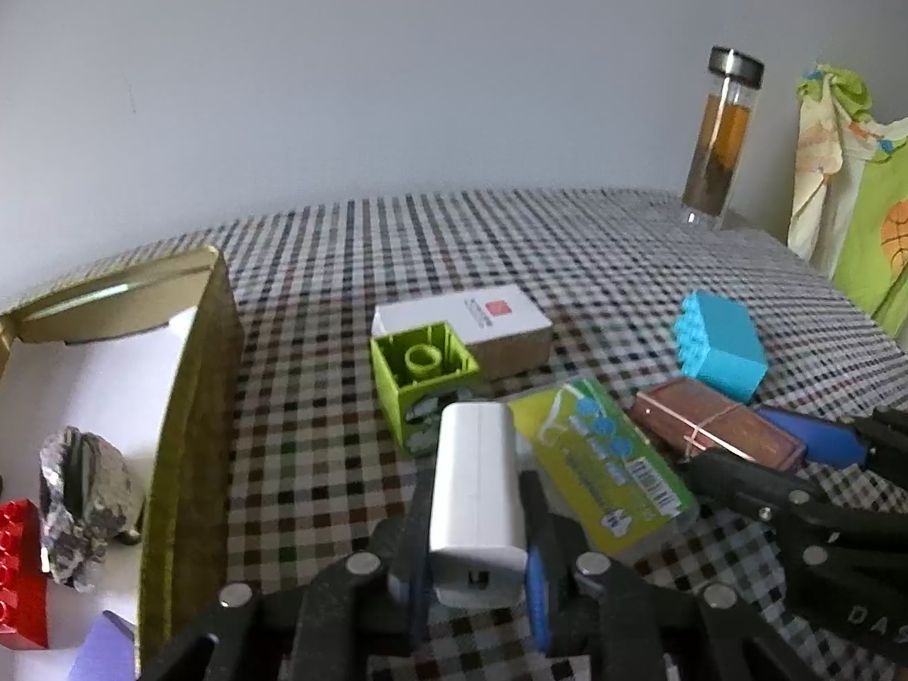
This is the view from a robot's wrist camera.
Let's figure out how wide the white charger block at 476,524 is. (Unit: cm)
2.0

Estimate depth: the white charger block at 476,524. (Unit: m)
0.088

